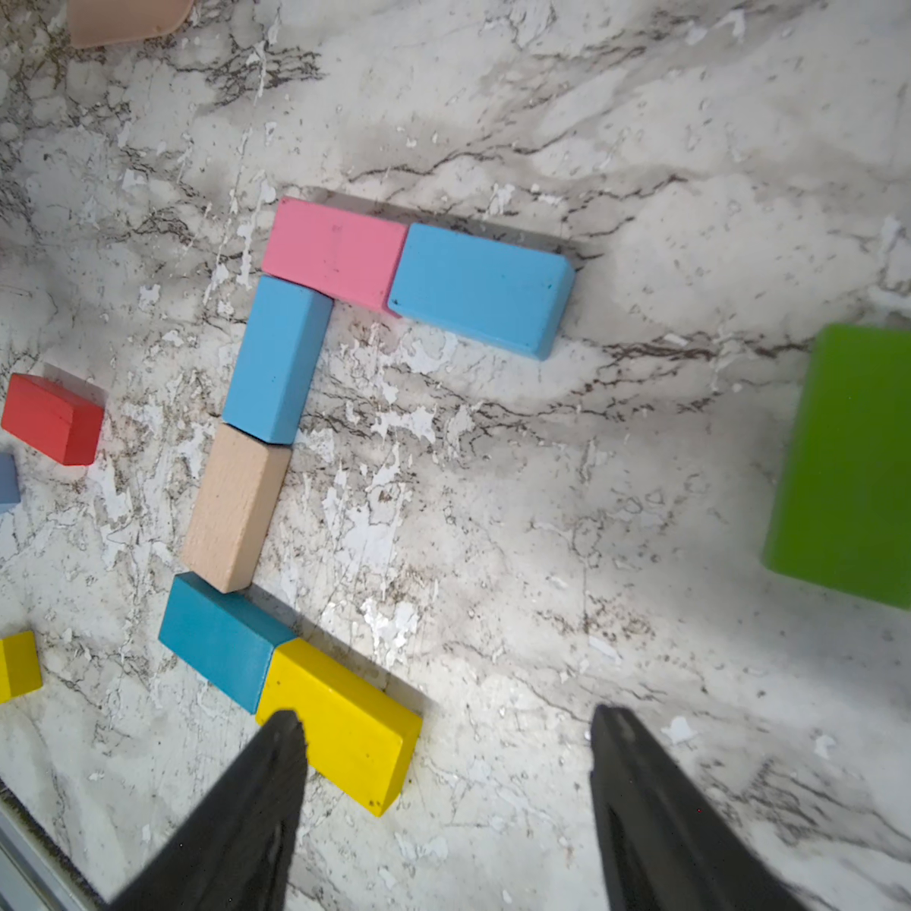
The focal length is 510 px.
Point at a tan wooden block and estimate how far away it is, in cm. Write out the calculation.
Position in the image: (247, 463)
Edges: (209, 583), (255, 438)
Size in pixels = √((255 - 209)² + (583 - 438)²) = 152 px
Actual size ≈ 6.0 cm
Depth = focal length × actual size / size in pixels = 510 × 6.0 / 152 = 20.1 cm
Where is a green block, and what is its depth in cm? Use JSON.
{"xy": [885, 393], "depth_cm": 12.2}
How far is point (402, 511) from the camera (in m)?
0.190
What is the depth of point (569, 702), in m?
0.163
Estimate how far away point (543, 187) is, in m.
0.172
